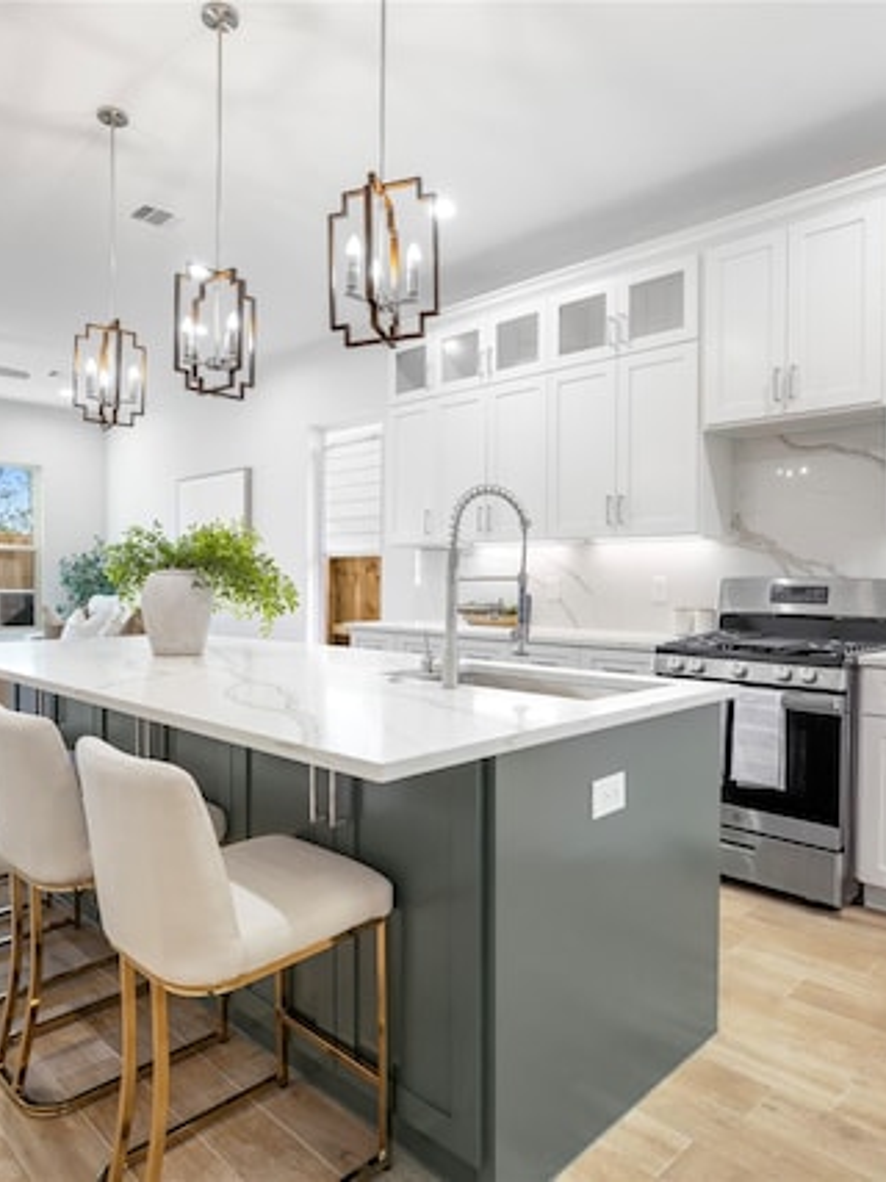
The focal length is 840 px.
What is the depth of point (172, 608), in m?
2.854
